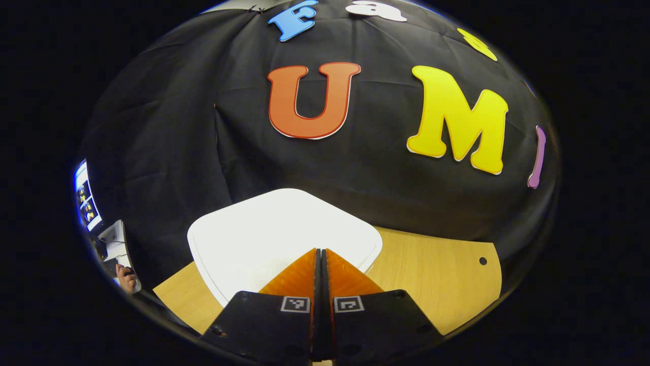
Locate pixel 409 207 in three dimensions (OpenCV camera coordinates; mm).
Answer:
(254, 69, 434)

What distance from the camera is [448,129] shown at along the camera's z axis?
0.971ft

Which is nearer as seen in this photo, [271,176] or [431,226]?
[431,226]

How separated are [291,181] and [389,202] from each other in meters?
0.321

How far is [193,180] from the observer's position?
2.005 ft

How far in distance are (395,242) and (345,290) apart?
1.563 feet

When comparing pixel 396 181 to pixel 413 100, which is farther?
pixel 396 181

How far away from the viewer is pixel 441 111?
283 mm

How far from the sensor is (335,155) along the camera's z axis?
436 millimetres

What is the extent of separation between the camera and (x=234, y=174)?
655 millimetres

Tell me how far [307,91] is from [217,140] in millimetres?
497

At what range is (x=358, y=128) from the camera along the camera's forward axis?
387 millimetres

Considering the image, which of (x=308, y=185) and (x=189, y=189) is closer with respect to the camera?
(x=308, y=185)

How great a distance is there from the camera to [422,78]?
0.874 feet

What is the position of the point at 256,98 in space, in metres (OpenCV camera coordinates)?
(-0.239, -0.356, 0.462)

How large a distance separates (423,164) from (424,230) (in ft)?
0.911

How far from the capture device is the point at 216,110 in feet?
1.766

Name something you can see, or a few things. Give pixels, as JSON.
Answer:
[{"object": "lid", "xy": [264, 234]}]
